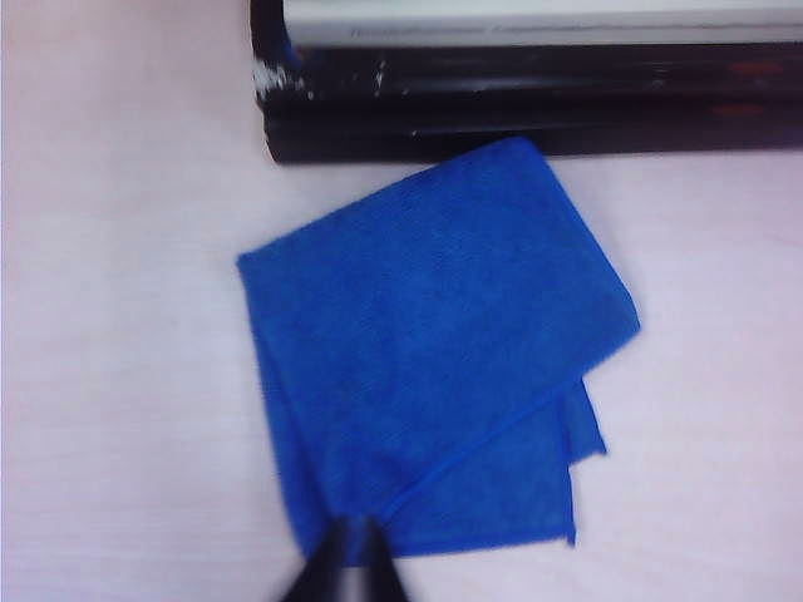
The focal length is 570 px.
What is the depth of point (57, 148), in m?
0.31
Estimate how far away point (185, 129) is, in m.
0.31
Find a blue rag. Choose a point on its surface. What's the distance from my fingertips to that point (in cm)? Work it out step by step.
Where the fingertips would meet: pixel (355, 521), depth ≈ 9.6 cm
Blue rag: pixel (433, 359), depth ≈ 28.2 cm
Ahead = object depth - fingertip depth = 28.2 - 9.6 = 18.6 cm
Right of the fingertips ≈ 2.1 cm
Down from the fingertips ≈ -0.7 cm
Total distance = √(ahead² + right² + down²) = √(18.6² + 2.1² + (-0.7)²) = 18.7 cm
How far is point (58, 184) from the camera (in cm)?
30.5
